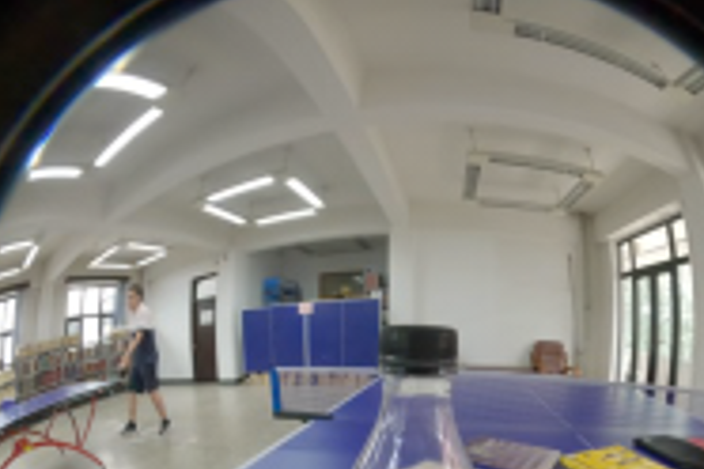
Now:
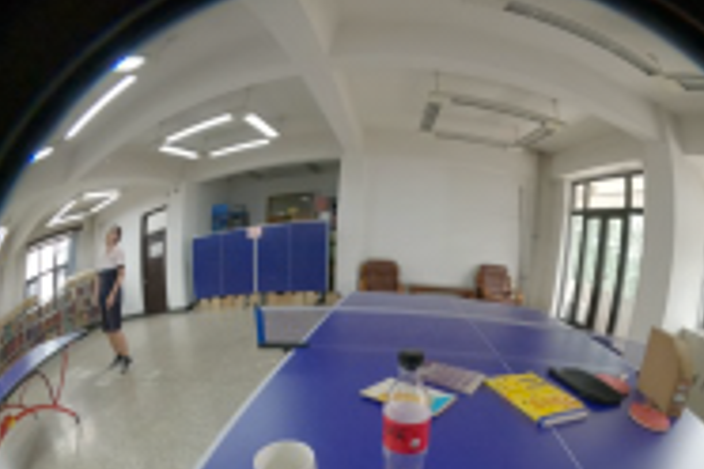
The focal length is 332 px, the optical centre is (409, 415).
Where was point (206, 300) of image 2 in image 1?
[256, 375]
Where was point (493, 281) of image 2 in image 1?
[550, 359]
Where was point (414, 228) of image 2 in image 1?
[466, 306]
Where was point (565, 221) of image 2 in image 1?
[615, 286]
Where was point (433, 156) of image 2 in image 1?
[479, 229]
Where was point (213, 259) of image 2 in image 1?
[263, 332]
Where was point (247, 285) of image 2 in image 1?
[299, 362]
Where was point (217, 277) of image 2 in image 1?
[268, 352]
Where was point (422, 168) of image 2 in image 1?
[469, 242]
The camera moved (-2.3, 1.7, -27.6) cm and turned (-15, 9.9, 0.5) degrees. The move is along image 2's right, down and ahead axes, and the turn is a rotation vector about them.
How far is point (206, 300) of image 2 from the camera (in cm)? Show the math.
In image 1: (256, 375)
Lens distortion: too large to triangulate
Estimated depth ≈ 575.1 cm
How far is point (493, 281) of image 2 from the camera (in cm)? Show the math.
In image 1: (550, 359)
Lens distortion: too large to triangulate
Estimated depth ≈ 588.3 cm
